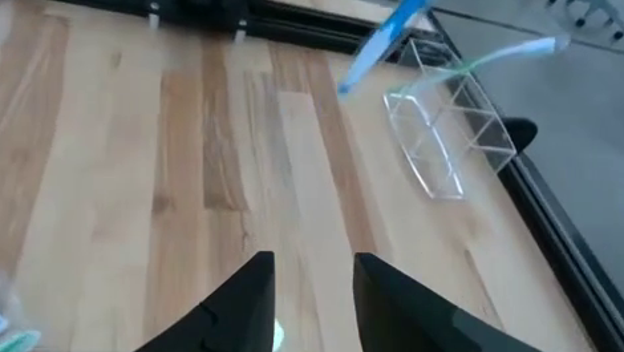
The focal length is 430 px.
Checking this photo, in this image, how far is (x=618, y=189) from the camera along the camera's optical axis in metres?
2.491

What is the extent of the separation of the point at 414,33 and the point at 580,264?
40.2 cm

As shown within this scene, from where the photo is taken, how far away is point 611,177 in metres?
2.559

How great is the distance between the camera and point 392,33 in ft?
1.009

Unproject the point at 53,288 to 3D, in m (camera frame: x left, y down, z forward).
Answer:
(0.177, 0.077, 0.277)

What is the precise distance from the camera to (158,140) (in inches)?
15.71

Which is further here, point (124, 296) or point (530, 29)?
point (530, 29)

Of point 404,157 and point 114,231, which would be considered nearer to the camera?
point 114,231

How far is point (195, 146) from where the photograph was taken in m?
0.409

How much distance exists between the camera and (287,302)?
0.333 meters

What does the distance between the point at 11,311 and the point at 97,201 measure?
0.340ft

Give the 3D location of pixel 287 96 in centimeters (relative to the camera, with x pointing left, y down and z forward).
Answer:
(3.0, -9.3, 51.2)

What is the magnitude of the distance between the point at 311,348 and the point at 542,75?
342.7 cm

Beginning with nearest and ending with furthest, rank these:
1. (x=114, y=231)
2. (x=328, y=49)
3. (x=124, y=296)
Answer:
(x=124, y=296) < (x=114, y=231) < (x=328, y=49)

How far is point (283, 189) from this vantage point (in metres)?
0.412

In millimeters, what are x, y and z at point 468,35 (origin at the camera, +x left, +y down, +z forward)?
(-1096, -995, 3206)

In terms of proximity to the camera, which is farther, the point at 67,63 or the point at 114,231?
the point at 67,63

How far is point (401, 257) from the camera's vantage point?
40.5cm

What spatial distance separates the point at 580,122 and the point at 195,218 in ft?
10.262

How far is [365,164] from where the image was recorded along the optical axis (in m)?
0.477

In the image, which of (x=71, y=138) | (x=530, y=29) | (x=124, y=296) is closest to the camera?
(x=124, y=296)

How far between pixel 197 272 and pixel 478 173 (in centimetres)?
36.5

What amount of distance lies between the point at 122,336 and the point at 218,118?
0.242 metres
